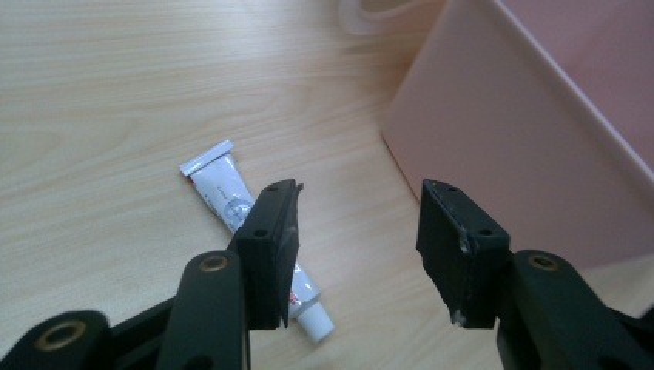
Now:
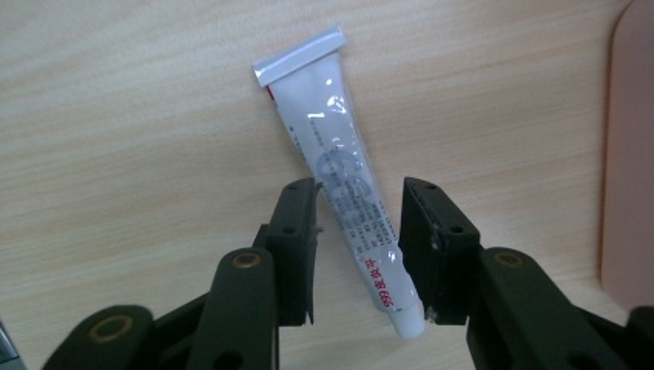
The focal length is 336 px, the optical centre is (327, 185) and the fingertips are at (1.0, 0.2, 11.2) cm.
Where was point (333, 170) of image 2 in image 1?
[235, 212]
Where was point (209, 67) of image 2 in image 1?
[150, 174]
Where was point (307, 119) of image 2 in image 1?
[215, 187]
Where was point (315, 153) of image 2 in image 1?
[222, 203]
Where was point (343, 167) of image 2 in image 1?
[241, 209]
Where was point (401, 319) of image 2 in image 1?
[305, 318]
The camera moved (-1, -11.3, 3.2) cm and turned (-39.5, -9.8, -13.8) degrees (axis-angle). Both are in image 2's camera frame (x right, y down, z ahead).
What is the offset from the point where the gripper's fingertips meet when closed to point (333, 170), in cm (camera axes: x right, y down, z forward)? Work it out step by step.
Same point in image 1: (235, 212)
Lens distortion: small
Corrected for the turn = (235, 212) rotated by (39.5, 9.8, 13.8) degrees = (311, -66)
Shift in y = -66 − 170 = -236 px
Pixels from centre = -66 − 185 = -251 px
Depth = (focal length × move down − pixels from centre × move ahead) / shift = (336 × (-11.3) − (-251) × 3.2) / (-236) = (-3796.8 − (-803.2)) / (-236) = -2993.6 / (-236) = 12.7 cm
Right of the camera = (x − centre x) × depth / focal length = (333 − 327) × 12.7 / 336 = 0.2 cm
Down from the camera = (y − centre y) × depth / focal length = (170 − 185) × 12.7 / 336 = -0.6 cm
Offset = (right, down, depth) − fingertips = (0.2, -0.6, 12.7) − (1.0, 0.2, 11.2) = (-0.8, -0.8, 1.5) cm
Is that point where the fingertips would close? no
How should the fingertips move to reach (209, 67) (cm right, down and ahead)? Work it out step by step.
Same point in image 1: (150, 174)
Lens distortion: small
Corrected for the turn = (150, 174) rotated by (39.5, 9.8, 13.8) degrees = (213, -150)
Shift in y = -150 − 67 = -217 px
Pixels from centre = -150 − 185 = -335 px
Depth = (focal length × move down − pixels from centre × move ahead) / shift = (336 × (-11.3) − (-335) × 3.2) / (-217) = (-3796.8 − (-1072)) / (-217) = -2724.8 / (-217) = 12.6 cm
Right of the camera = (x − centre x) × depth / focal length = (209 − 327) × 12.6 / 336 = -4.4 cm
Down from the camera = (y − centre y) × depth / focal length = (67 − 185) × 12.6 / 336 = -4.4 cm
Offset = (right, down, depth) − fingertips = (-4.4, -4.4, 12.6) − (1.0, 0.2, 11.2) = (-5.4, -4.6, 1.4) cm
Is that point where the fingertips would close? no
